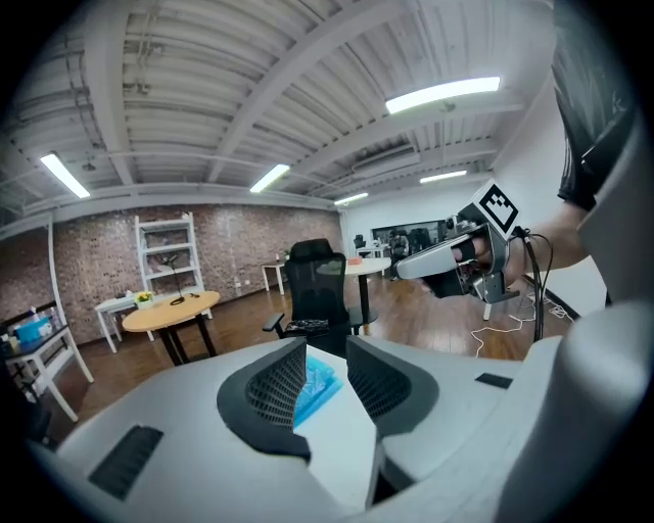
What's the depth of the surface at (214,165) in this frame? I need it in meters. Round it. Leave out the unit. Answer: 2.19
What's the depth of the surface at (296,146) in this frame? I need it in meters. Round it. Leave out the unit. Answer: 2.55
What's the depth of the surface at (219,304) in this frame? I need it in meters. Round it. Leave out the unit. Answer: 3.06
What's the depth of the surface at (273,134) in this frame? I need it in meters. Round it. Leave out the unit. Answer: 2.06
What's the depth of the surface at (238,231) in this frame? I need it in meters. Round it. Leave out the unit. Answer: 3.52
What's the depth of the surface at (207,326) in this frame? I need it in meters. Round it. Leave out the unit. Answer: 2.15
